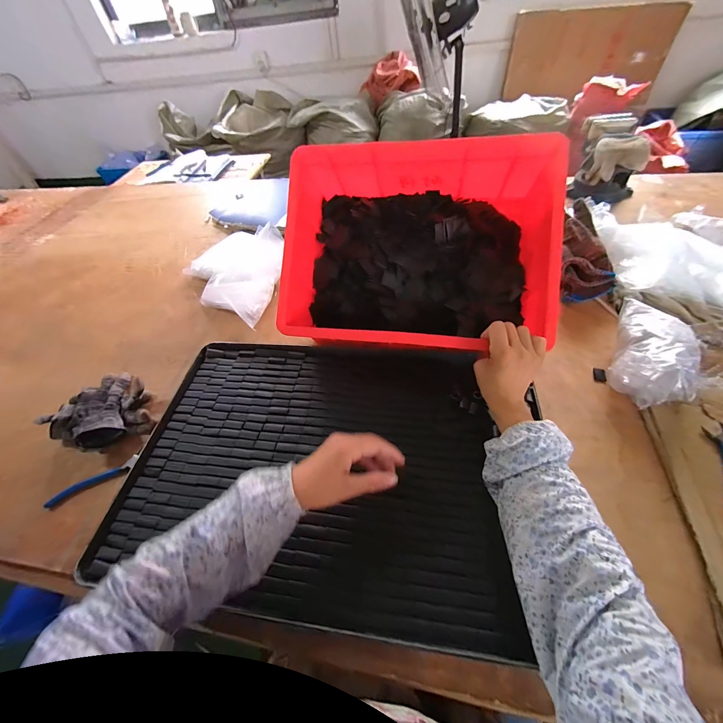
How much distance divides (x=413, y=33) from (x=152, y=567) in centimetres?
202.1

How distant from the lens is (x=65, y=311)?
77.5 cm

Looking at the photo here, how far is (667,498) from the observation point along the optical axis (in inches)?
15.74

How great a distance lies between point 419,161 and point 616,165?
0.640 metres

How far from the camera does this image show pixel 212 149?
2299 millimetres

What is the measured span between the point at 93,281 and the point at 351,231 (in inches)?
30.69

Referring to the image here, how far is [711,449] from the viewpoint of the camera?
0.420 metres

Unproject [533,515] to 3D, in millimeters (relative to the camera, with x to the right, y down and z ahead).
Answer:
(186, 167, 343)

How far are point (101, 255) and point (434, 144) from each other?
98.9 centimetres

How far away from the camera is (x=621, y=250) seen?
0.603 metres

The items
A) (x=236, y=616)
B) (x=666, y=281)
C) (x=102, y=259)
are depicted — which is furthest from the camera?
(x=102, y=259)

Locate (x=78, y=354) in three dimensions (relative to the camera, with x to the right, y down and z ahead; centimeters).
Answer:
(-59.9, -1.5, 67.2)

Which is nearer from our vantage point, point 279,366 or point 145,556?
point 145,556

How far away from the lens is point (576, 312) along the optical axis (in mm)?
610

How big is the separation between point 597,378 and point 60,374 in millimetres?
1001

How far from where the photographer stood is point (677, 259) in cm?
58.9

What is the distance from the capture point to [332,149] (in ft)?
1.624

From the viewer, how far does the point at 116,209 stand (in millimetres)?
1098

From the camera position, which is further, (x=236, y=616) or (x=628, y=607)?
(x=236, y=616)

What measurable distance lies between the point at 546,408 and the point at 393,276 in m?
0.328

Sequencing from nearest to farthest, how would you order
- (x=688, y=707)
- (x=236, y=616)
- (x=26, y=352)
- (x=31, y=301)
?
(x=688, y=707) → (x=236, y=616) → (x=26, y=352) → (x=31, y=301)

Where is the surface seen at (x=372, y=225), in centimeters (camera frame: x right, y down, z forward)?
(2.0, -24.3, 56.4)

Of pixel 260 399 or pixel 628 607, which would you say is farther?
pixel 260 399
